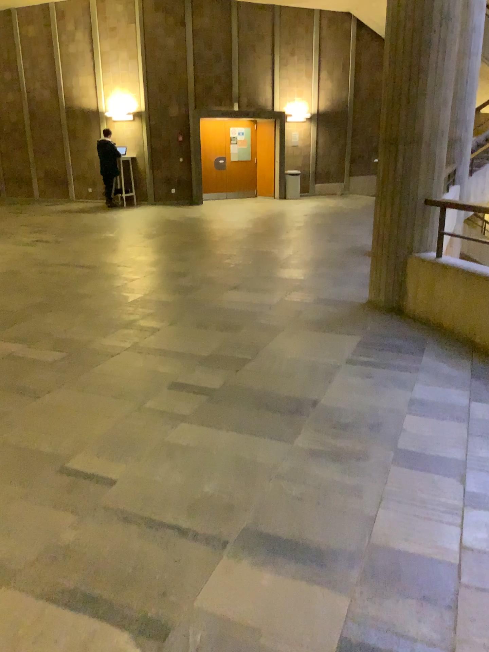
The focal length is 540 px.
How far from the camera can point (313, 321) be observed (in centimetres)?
436

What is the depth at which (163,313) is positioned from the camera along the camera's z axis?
179 inches

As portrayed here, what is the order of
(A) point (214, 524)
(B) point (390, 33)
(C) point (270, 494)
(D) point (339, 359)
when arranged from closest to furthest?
1. (A) point (214, 524)
2. (C) point (270, 494)
3. (D) point (339, 359)
4. (B) point (390, 33)

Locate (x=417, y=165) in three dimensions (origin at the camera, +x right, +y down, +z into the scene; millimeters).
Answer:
(1355, -1192, 4215)

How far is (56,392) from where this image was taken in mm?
3146

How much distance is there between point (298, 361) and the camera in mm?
3555

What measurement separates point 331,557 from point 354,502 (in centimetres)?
34

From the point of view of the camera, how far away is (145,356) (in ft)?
12.0

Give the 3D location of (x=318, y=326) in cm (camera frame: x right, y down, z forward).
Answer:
(59, 6, 425)

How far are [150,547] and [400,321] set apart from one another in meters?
3.07

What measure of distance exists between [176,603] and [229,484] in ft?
2.14

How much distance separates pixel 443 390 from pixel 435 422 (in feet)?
1.44

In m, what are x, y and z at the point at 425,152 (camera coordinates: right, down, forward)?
(1.41, -1.29, 4.20)

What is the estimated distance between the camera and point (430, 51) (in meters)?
3.98

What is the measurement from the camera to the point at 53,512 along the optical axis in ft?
6.91

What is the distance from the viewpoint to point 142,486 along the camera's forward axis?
2.27m

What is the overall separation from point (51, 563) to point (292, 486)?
96 centimetres

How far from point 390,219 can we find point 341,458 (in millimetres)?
2729

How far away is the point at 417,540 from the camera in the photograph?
1929mm

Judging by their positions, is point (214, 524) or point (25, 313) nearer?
point (214, 524)

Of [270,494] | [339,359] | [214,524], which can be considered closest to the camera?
[214,524]

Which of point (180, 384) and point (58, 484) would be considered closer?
point (58, 484)

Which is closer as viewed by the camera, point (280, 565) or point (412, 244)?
point (280, 565)
